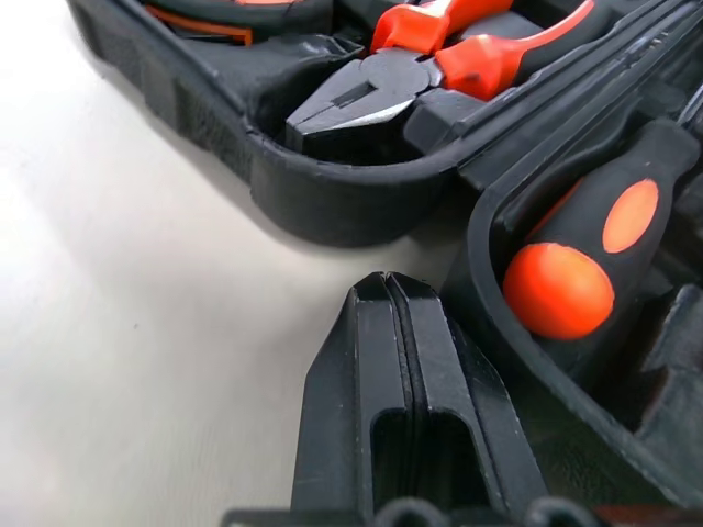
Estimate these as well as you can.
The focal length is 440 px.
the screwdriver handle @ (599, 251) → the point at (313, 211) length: 0.057m
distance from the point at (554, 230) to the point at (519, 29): 0.092m
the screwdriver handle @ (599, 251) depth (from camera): 0.082m
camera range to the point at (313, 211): 0.092m
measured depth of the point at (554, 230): 0.085m
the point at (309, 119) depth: 0.095m
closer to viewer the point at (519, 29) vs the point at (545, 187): The point at (545, 187)
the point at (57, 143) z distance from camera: 0.107m
